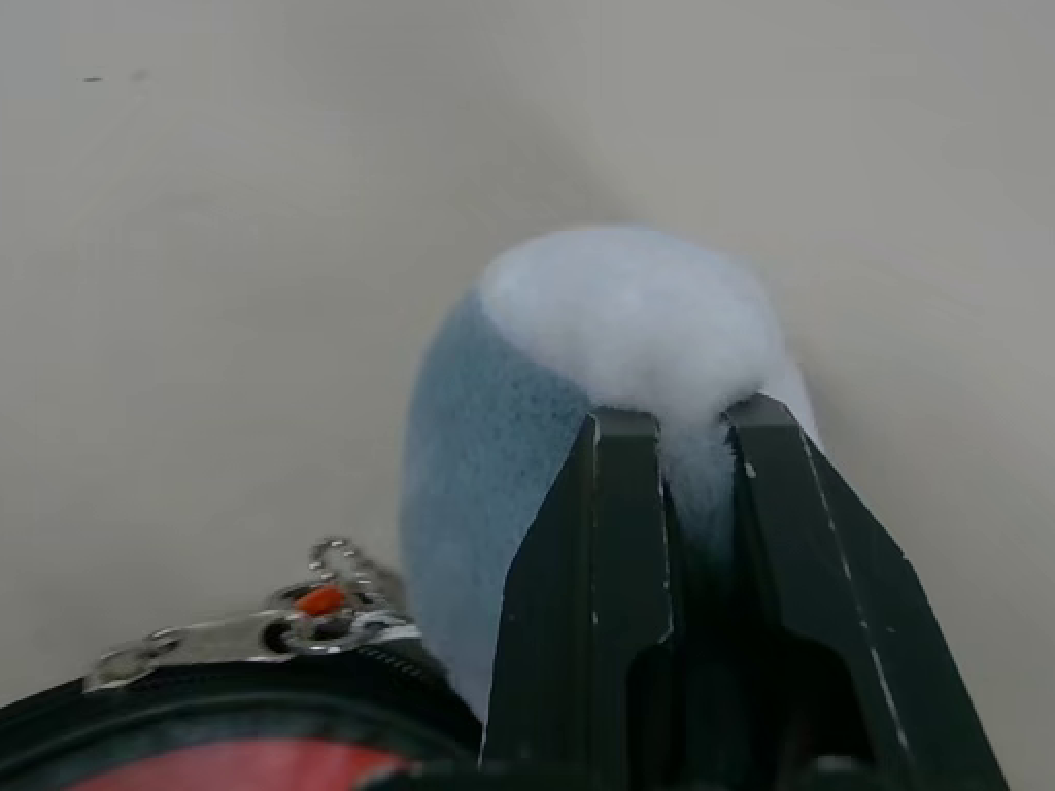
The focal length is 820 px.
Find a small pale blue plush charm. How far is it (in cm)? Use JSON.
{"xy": [625, 318], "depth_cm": 9.4}
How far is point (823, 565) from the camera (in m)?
0.066
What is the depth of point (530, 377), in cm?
9.6
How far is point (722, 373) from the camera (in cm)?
8.9
